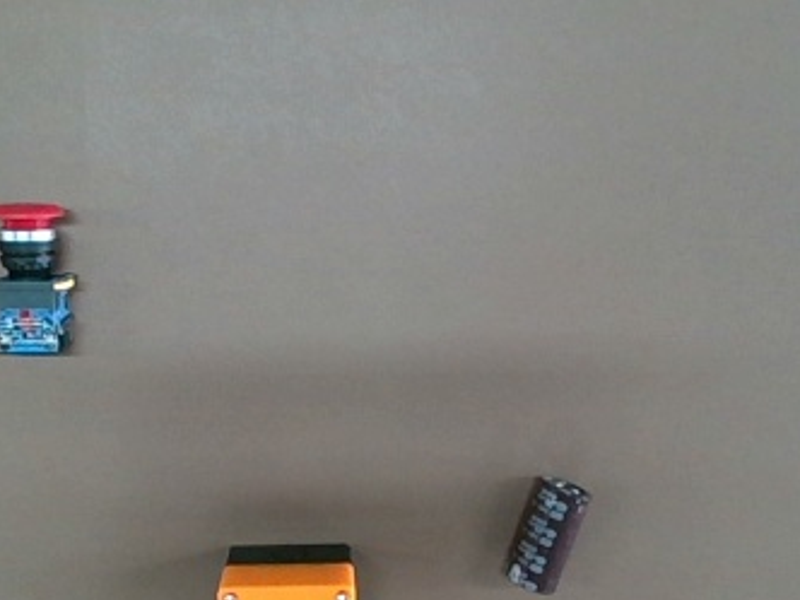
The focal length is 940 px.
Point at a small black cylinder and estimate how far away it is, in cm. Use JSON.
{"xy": [555, 504], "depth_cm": 52.4}
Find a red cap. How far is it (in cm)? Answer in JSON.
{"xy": [20, 215], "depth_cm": 47.4}
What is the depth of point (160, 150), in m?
0.500
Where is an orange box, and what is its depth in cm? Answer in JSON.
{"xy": [287, 593], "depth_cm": 48.8}
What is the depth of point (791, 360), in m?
0.534
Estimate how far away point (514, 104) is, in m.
0.500
